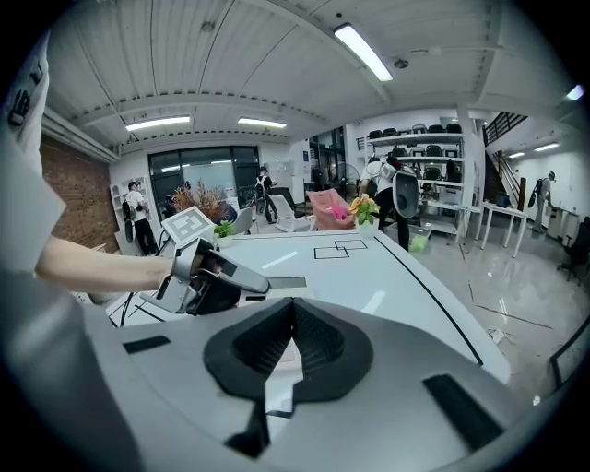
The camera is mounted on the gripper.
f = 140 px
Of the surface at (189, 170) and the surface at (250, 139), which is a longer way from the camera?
The surface at (250, 139).

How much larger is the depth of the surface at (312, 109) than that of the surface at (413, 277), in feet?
About 8.2 feet.

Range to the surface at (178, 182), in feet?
About 10.5 feet.

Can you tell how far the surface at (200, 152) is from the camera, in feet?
About 11.2 feet.

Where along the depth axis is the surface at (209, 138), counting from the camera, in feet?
About 10.6 feet.

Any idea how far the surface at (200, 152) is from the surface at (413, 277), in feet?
About 16.7 feet.

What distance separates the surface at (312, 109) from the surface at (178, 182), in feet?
About 13.5 feet.

